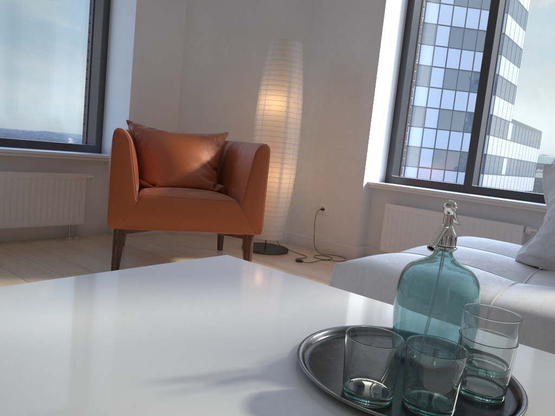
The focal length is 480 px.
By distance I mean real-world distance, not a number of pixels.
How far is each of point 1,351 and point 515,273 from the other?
161 centimetres

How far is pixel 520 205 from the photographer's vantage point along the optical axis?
2982 millimetres

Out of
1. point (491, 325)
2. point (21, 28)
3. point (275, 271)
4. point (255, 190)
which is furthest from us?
point (21, 28)

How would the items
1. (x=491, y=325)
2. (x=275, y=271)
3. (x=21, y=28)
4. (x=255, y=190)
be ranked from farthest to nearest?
1. (x=21, y=28)
2. (x=255, y=190)
3. (x=275, y=271)
4. (x=491, y=325)

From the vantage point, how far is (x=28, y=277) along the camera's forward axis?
7.98 feet

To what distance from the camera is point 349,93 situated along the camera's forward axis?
12.0 feet

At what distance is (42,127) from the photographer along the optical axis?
138 inches

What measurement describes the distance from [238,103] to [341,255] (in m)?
1.47

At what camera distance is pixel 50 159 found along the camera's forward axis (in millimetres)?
3272

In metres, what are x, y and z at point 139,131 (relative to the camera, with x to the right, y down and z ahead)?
(-0.87, -0.48, 3.02)

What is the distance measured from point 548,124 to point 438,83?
2.76 ft

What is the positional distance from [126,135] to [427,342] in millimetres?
2191

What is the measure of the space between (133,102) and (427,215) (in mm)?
2264

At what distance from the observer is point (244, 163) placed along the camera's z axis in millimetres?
2862

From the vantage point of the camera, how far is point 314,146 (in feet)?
12.7

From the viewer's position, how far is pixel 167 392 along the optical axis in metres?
0.60

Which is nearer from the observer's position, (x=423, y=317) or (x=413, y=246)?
(x=423, y=317)

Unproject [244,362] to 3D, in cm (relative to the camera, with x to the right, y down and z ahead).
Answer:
(-5, 23, 71)

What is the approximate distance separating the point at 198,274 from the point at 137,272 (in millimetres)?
141

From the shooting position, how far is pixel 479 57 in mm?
3499

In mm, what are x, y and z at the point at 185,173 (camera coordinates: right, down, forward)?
(-557, -212, 2913)

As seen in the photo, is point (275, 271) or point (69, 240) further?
point (69, 240)

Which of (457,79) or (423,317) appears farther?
(457,79)
